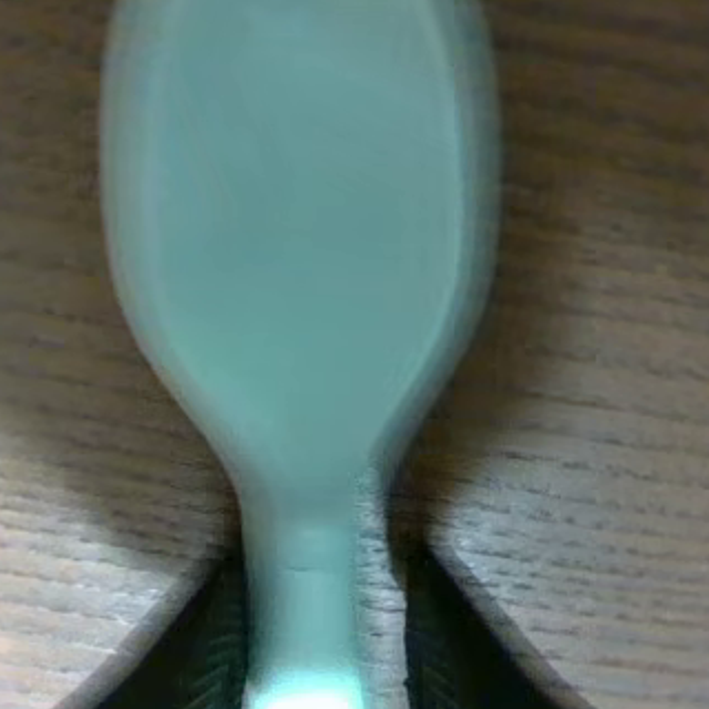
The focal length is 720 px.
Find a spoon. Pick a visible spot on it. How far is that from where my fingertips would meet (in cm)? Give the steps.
Where the fingertips would meet: pixel (309, 577), depth ≈ 9.5 cm
Spoon: pixel (300, 158), depth ≈ 6.5 cm
Ahead = object depth - fingertip depth = 6.5 - 9.5 = -3.0 cm
Right of the fingertips ≈ -0.1 cm
Down from the fingertips ≈ -4.9 cm
Total distance = sqrt(ahead^2 + right^2 + down^2) = sqrt((-3.0)^2 + (-0.1)^2 + (-4.9)^2) = 5.7 cm
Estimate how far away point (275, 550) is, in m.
0.09
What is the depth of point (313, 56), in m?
0.06
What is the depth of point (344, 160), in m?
0.07
